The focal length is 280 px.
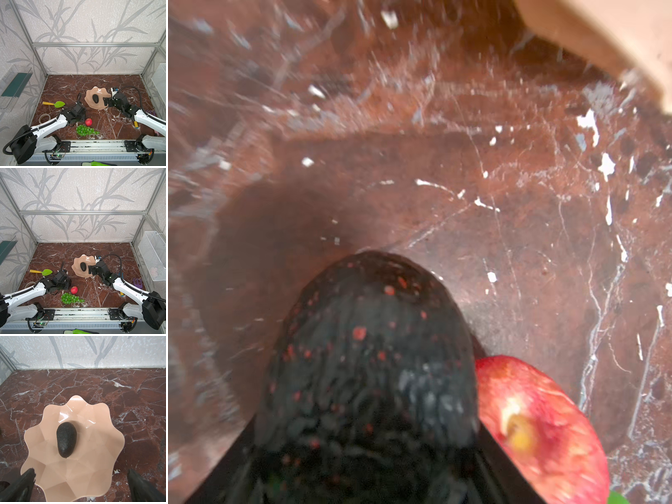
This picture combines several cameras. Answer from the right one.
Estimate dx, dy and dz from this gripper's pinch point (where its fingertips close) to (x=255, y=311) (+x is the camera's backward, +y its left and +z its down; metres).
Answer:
(-0.010, 0.046, -0.028)

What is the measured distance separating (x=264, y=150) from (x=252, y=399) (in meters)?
0.094

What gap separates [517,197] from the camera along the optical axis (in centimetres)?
14.7

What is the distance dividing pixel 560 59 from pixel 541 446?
0.154 m

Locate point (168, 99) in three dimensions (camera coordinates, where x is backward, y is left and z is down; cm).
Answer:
(-8.5, 8.9, -5.1)

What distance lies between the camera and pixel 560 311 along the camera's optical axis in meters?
0.164

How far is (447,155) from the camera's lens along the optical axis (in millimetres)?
131

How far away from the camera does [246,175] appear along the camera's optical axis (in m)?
0.097

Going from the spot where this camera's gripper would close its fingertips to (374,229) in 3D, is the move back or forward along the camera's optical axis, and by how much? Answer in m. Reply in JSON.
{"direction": "forward", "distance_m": 0.028}

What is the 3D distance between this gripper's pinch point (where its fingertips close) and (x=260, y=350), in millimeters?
49

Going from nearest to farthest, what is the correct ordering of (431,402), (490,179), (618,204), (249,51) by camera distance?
(431,402)
(249,51)
(490,179)
(618,204)

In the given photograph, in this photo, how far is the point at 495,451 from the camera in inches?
2.86

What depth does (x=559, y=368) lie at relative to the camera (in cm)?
16.7

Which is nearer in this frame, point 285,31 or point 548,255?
point 285,31

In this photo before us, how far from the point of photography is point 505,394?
0.109 m

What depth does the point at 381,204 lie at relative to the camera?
120mm

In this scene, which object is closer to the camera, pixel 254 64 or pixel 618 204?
pixel 254 64

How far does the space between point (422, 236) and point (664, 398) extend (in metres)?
0.182

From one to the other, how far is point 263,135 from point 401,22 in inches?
2.83

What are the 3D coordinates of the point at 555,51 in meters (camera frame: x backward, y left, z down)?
(-0.148, -0.061, -0.088)

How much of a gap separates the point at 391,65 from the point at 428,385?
0.374ft

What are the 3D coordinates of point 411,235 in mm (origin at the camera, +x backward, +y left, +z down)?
(-127, 5, -7)

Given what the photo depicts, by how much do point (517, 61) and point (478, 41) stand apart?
21 millimetres

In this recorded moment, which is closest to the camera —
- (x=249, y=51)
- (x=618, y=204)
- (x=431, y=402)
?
(x=431, y=402)

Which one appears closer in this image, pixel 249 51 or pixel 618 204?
pixel 249 51

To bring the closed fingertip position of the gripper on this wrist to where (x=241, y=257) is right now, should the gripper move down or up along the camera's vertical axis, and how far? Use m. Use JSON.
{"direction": "up", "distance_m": 0.048}

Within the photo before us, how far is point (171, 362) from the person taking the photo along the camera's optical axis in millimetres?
91
